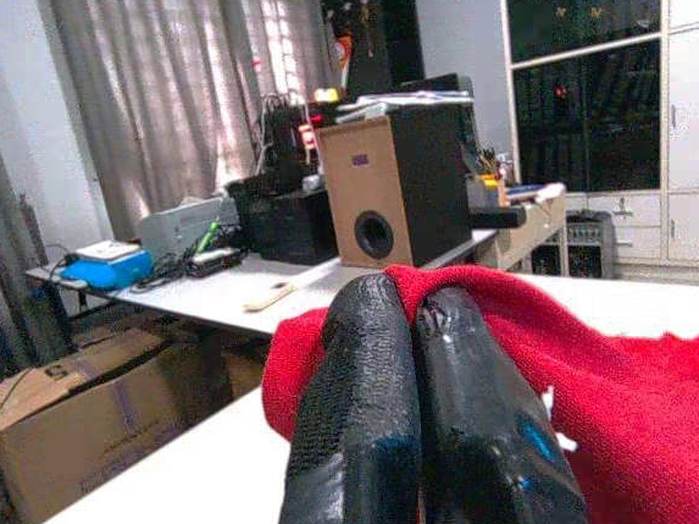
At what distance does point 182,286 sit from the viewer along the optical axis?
1.306 m

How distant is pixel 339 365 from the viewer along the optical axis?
0.068 m

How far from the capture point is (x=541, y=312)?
0.102m

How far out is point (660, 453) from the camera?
8.1 centimetres

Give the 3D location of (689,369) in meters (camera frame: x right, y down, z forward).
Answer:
(0.346, 0.109, 0.490)

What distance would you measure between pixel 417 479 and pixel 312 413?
0.050 ft

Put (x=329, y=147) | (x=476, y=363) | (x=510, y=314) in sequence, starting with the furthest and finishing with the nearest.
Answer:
1. (x=329, y=147)
2. (x=510, y=314)
3. (x=476, y=363)

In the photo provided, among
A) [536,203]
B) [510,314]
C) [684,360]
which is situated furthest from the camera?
[536,203]

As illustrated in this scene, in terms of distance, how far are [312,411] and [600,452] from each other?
53 mm

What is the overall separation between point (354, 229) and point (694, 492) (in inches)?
43.04

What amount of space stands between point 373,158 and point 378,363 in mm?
1027

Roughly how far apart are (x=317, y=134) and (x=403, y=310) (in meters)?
1.118

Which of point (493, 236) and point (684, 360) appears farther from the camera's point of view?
point (493, 236)

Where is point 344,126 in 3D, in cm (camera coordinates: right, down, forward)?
(-1.0, -29.8, 108.9)

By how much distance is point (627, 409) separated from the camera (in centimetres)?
8.8

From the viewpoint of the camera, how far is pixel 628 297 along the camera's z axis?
2.573 ft

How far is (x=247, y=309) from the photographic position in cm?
103.8

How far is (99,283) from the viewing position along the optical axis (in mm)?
1380

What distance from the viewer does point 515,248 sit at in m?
1.384

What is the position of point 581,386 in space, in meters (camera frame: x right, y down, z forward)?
(0.043, 0.023, 0.091)

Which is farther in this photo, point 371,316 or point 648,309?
point 648,309

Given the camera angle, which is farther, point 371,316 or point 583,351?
point 583,351

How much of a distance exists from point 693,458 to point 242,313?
3.237ft
